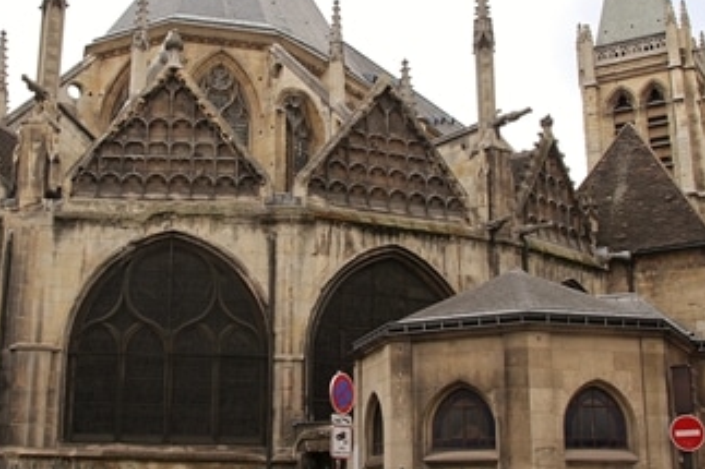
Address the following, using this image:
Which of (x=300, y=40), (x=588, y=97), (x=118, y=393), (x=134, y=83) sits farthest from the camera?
(x=588, y=97)

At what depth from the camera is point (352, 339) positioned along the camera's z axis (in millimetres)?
22218

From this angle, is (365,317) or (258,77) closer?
(365,317)

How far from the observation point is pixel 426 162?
24.4m

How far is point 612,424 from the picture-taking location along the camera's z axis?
16717mm

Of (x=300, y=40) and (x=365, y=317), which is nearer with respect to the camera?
(x=365, y=317)

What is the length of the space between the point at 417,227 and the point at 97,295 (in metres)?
6.72

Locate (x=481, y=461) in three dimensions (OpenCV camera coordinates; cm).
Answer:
(185, 327, 1642)

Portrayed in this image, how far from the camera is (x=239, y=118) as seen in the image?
30.8m

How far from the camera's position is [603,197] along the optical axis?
30459 mm

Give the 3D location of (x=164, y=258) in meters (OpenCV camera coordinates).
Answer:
(-3.69, 0.47, 21.80)

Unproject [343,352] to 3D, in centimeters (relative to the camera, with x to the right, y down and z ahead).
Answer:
(-18, 231, 2204)

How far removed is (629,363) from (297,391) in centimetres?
675

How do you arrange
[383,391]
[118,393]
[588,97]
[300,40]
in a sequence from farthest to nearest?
[588,97] > [300,40] > [118,393] > [383,391]

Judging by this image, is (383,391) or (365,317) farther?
(365,317)

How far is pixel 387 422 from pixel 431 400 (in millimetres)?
803

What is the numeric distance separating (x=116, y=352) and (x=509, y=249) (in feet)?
28.5

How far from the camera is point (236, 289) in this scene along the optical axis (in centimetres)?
2173

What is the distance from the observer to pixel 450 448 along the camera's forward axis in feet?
55.2

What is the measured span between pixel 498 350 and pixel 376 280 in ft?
21.5

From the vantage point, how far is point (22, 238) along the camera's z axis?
2125 cm

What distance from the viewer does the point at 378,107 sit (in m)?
24.5

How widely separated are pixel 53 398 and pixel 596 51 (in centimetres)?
4447
